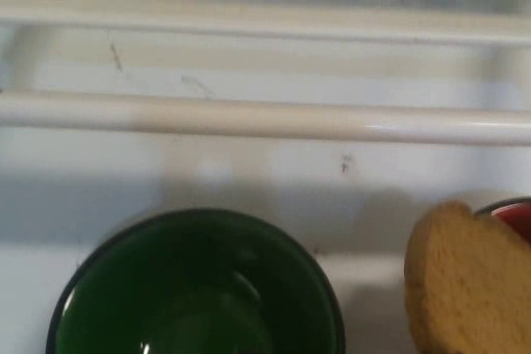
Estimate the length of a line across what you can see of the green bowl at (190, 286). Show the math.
True span ≈ 15.7 cm
Edges: (46, 344), (338, 311)
Span in the image = √((338 − 46)² + (344 − 311)²) = 294 px
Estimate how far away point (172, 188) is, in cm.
43.7
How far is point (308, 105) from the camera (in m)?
0.326
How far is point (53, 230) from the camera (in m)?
0.420
